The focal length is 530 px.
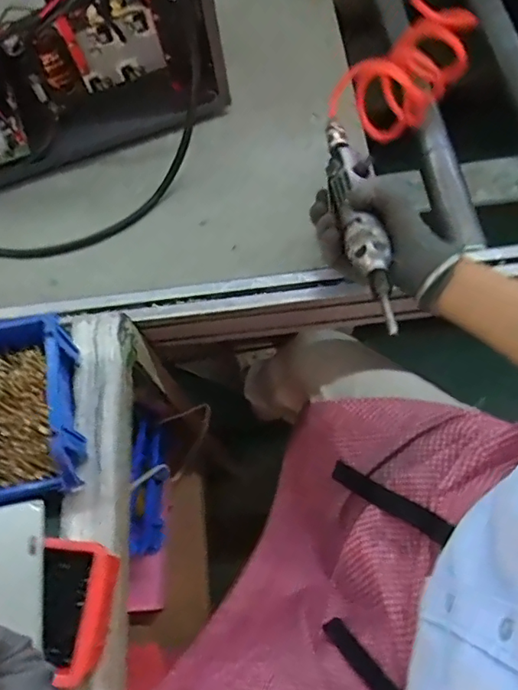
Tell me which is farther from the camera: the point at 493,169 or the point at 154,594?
the point at 493,169

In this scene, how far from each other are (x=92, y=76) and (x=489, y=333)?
1.949 feet

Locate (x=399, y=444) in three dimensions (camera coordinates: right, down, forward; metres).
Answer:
(0.165, 0.117, 0.625)

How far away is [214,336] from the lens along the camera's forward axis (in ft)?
2.18

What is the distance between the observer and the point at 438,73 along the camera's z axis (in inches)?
24.82

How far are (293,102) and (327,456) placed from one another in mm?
564

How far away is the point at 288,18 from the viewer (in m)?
0.81

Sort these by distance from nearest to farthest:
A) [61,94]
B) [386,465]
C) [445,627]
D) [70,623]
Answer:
[445,627] < [70,623] < [386,465] < [61,94]

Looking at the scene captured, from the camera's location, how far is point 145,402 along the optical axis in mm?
827

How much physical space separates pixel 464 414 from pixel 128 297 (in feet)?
1.39

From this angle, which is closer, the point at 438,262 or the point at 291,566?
the point at 438,262

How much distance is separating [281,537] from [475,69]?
831 mm

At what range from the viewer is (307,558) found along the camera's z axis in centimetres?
75.1

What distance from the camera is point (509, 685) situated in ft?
0.83

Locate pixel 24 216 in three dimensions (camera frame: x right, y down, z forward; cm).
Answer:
(-30.8, -16.9, 70.3)

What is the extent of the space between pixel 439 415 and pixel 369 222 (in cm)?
26.9

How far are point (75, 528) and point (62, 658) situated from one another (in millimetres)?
104

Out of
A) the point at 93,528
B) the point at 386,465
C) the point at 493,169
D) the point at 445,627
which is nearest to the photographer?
the point at 445,627

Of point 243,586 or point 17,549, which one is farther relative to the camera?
point 243,586

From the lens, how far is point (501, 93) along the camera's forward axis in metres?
0.90

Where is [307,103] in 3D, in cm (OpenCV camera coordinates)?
(7.5, -37.0, 80.8)

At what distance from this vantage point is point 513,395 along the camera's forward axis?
69.2 centimetres

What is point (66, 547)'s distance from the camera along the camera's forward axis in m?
0.44
